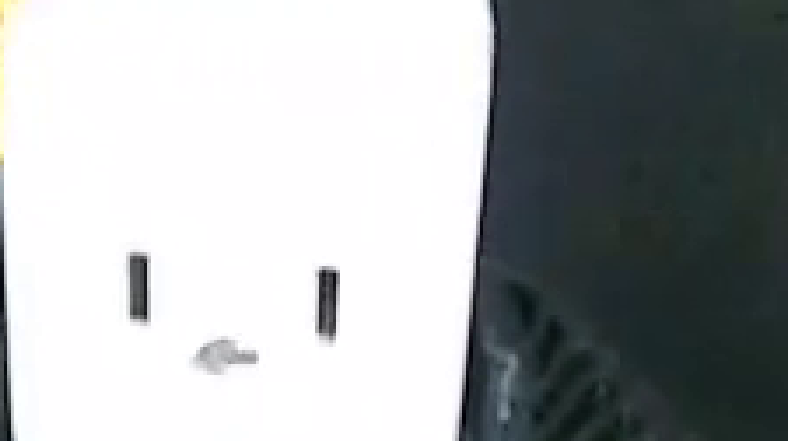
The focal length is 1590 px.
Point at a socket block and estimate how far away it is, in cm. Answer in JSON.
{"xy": [239, 183], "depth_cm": 10.9}
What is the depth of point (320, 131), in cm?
10.8
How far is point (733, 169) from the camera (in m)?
0.269
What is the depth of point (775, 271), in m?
0.271
